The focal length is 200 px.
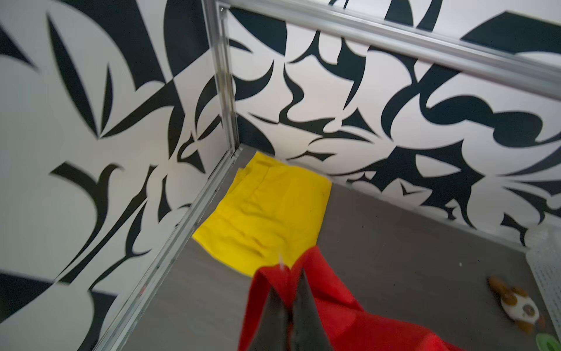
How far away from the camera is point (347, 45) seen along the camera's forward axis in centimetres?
38.5

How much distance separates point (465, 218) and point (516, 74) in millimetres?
447

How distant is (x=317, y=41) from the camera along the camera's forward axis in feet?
1.301

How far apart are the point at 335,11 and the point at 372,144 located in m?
0.318

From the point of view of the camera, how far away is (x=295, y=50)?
0.424m

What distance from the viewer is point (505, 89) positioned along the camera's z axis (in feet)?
1.204

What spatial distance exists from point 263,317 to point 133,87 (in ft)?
1.201

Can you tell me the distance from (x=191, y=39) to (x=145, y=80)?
0.414ft

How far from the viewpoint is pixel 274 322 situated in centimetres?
6.2

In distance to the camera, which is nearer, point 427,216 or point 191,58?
point 191,58

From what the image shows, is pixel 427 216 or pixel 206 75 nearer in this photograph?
pixel 206 75

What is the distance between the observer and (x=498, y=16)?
0.298 meters

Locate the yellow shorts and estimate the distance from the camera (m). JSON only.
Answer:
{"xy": [266, 213], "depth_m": 0.516}

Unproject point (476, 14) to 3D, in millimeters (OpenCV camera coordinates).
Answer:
(297, -224, 303)

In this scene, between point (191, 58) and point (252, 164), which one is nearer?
point (191, 58)

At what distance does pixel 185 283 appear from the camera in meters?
0.442

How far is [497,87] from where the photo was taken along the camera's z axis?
369 mm

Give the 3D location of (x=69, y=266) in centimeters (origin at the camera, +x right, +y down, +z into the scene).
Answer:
(-32.7, 13.7, 29.7)
